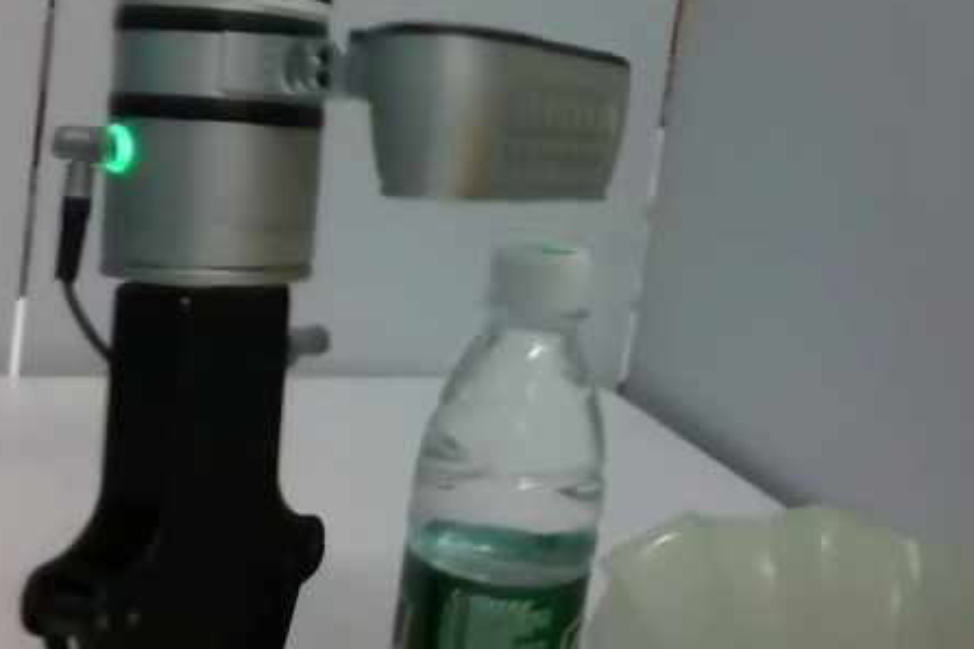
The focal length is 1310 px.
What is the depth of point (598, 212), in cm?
92.6
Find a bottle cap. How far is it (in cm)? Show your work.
Pixel: (534, 275)
Edge pixels: (490, 274), (592, 280)
Apparent span = √((592 − 490)² + (280 − 274)²) = 102 px
Actual span ≈ 3.1 cm
Depth = focal length × actual span ÷ apparent span = 1310 × 3.1 ÷ 102 = 39.8 cm
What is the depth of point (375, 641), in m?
0.523
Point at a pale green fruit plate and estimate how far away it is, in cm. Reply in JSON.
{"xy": [713, 597], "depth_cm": 51.9}
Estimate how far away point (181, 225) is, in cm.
33.9
